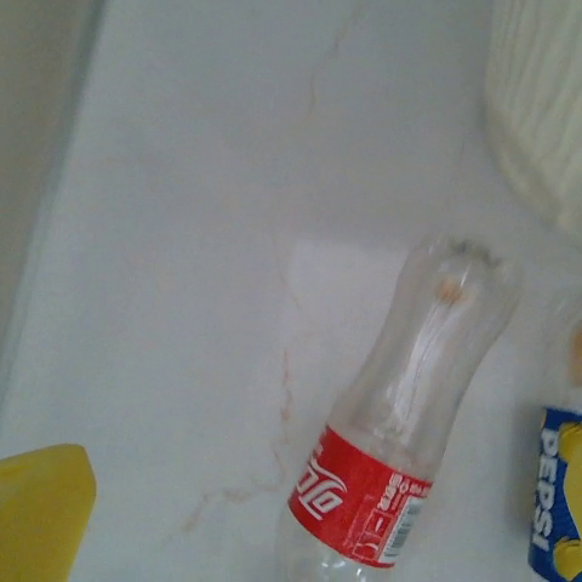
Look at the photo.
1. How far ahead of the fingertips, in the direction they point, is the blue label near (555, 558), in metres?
0.069 metres
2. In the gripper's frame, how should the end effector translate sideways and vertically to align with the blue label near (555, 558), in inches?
right by 4.0 inches and down by 5.0 inches
